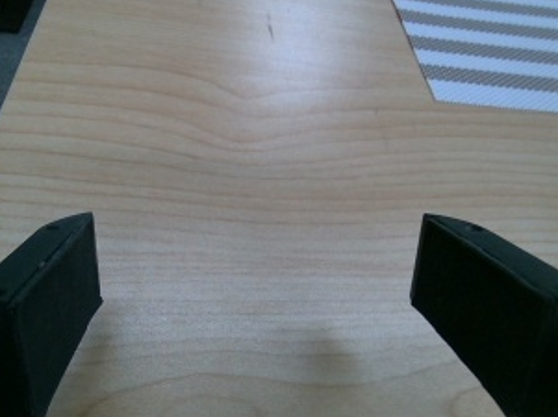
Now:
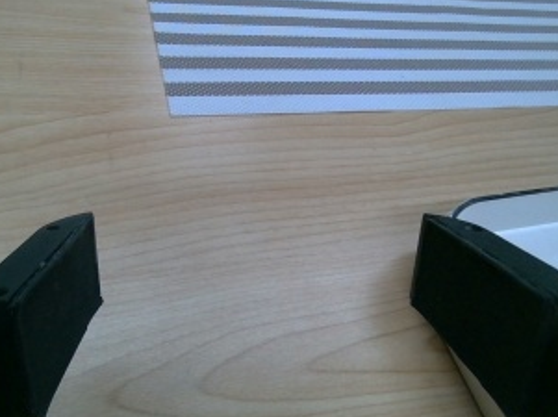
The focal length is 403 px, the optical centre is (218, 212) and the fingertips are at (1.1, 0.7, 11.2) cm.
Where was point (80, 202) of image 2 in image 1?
[364, 181]
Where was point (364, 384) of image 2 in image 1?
out of view
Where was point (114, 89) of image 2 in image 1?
[369, 64]
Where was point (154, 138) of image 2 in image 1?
[423, 122]
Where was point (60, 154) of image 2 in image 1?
[332, 126]
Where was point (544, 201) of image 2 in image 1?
out of view
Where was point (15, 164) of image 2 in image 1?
[289, 130]
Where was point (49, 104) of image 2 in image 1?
[308, 72]
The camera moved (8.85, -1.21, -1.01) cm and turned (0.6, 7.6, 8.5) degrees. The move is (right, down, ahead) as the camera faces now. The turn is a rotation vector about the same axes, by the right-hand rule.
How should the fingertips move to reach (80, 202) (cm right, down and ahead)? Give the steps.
In image 1: (364, 181)
Lens distortion: small
With the camera's turn undone = (364, 181) rotated by (-0.6, -7.6, -8.5) degrees = (301, 170)
Shift in x = 301 − 80 = 221 px
Pixels from centre = 301 − 218 = 83 px
Depth = (focal length × move right − pixels from centre × move ahead) / shift = (403 × 8.85 − 83 × (-1.01)) / 221 = (3566.55 − (-83.83)) / 221 = 3650.38 / 221 = 16.5 cm
Right of the camera = (x − centre x) × depth / focal length = (80 − 218) × 16.5 / 403 = -5.7 cm
Down from the camera = (y − centre y) × depth / focal length = (202 − 212) × 16.5 / 403 = -0.4 cm
From the fingertips = (right, down, depth) − fingertips = (-5.7, -0.4, 16.5) − (1.1, 0.7, 11.2) = (-6.8, -1.1, 5.3) cm
Between the fingers? no
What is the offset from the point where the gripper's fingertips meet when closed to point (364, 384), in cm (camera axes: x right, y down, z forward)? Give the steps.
In image 1: out of view, so can't triangulate
Depth by eye ≈ 14.1 cm
Right of the camera = (x − centre x) × depth / focal length = (364 − 218) × 14.1 / 403 = 5.1 cm
Down from the camera = (y − centre y) × depth / focal length = (384 − 212) × 14.1 / 403 = 6.0 cm
From the fingertips = (right, down, depth) − fingertips = (5.1, 6.0, 14.1) − (1.1, 0.7, 11.2) = (4.0, 5.3, 2.9) cm
Between the fingers? no
